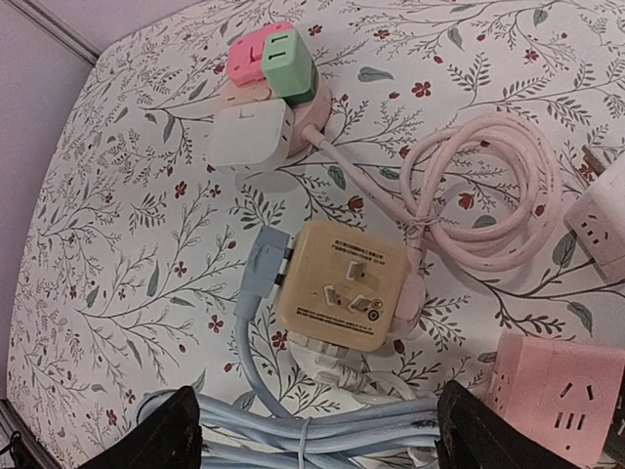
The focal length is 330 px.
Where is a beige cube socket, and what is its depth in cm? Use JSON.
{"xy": [339, 292], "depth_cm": 15.5}
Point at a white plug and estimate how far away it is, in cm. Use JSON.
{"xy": [250, 136], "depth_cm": 22.8}
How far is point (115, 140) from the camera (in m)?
0.381
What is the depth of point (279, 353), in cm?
22.4
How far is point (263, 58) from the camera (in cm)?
20.8
